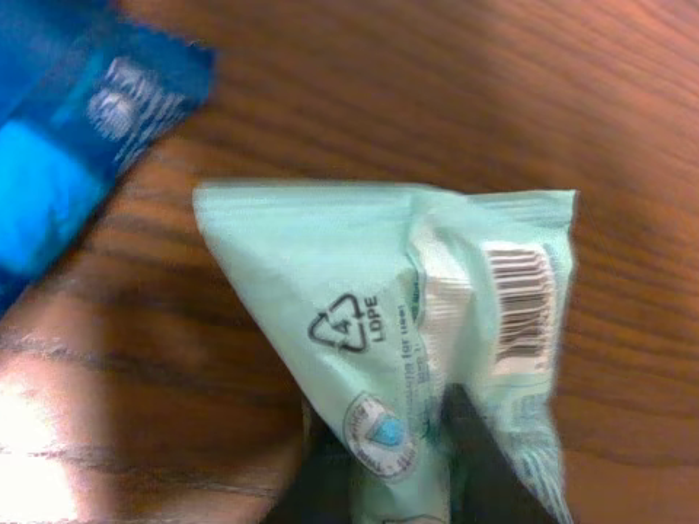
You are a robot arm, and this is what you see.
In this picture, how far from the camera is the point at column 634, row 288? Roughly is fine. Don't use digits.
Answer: Fourteen centimetres.
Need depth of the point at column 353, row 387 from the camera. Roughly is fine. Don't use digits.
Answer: Eight centimetres.
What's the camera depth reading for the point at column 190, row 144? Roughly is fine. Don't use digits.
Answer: Ten centimetres.
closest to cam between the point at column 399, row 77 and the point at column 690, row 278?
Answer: The point at column 399, row 77.
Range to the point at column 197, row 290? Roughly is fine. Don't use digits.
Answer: Ten centimetres.
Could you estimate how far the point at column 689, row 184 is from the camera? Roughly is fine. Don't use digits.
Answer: Fifteen centimetres.
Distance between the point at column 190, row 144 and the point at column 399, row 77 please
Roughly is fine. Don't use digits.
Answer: Five centimetres.
